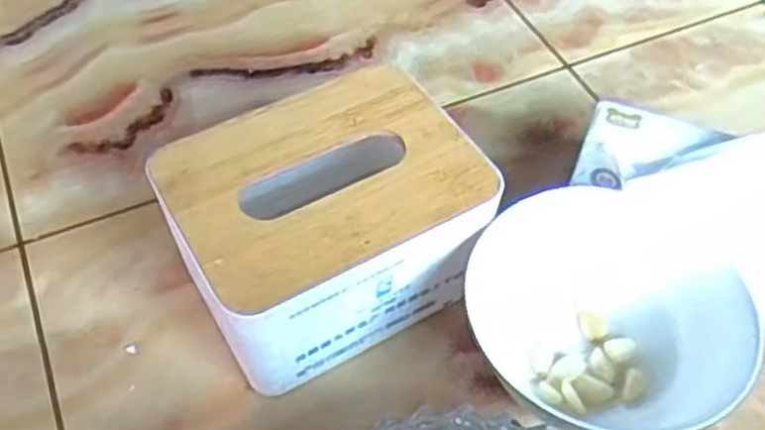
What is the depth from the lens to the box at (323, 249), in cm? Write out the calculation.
Edge pixels: (196, 287), (478, 146)
Real span parallel to the image plane ≈ 17.6 cm
Apparent span = √((478 - 196)² + (287 - 146)²) = 315 px
Focal length ≈ 760 px
Depth = focal length · real span / apparent span = 760 · 17.6 / 315 = 42.5 cm
